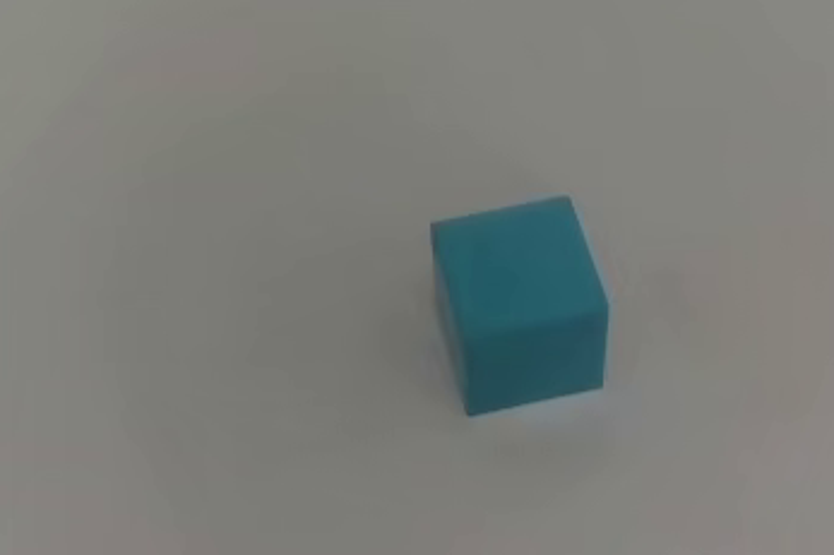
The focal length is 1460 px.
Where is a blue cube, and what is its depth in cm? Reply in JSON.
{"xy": [520, 291], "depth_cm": 38.6}
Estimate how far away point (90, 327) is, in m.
0.439
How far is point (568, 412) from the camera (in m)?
0.412
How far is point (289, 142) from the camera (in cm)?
47.8
